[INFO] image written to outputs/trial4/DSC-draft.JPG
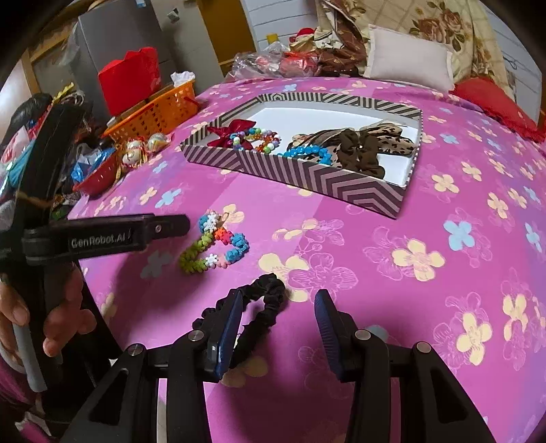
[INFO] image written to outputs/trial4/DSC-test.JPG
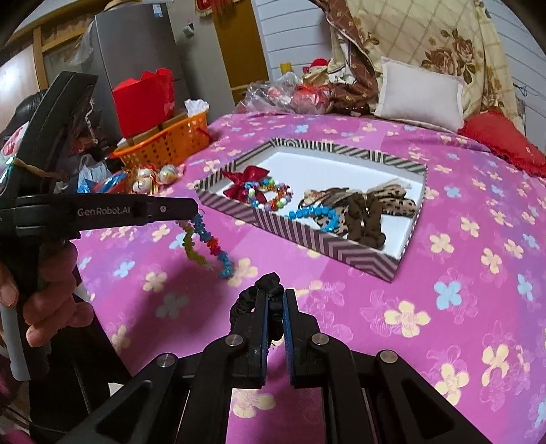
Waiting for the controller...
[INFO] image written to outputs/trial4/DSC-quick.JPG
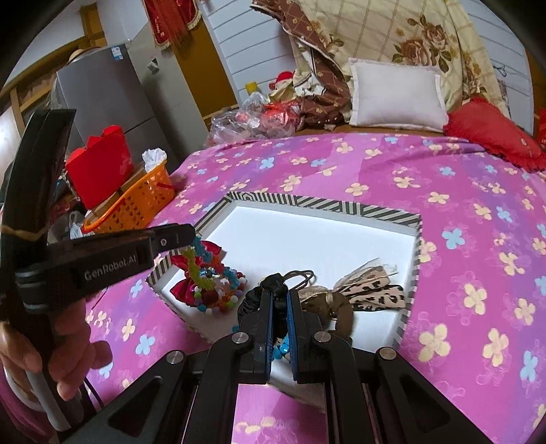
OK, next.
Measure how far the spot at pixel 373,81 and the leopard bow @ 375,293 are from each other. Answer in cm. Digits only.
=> 88.0
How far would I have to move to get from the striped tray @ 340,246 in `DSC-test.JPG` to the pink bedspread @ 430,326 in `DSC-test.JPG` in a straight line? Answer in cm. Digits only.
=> 12.1
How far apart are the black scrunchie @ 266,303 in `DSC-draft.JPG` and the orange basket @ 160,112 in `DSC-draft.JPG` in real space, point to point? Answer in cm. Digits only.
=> 61.0
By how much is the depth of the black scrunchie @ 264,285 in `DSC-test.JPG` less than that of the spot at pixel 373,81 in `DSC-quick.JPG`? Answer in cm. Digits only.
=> 48.0
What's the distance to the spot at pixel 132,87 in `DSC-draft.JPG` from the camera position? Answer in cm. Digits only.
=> 35.6
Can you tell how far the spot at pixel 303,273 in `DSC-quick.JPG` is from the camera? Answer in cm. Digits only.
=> 24.4
